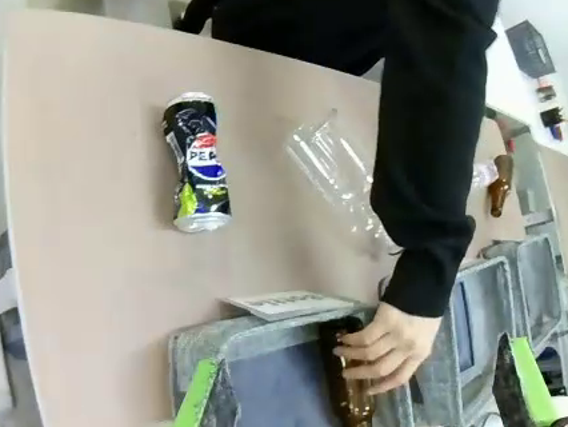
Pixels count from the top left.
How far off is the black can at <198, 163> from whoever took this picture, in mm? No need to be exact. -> 457 mm
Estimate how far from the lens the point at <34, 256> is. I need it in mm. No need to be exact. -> 370 mm
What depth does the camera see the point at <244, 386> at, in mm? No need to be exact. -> 480 mm
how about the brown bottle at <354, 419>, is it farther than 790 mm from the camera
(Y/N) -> N
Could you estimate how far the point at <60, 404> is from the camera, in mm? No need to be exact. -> 352 mm
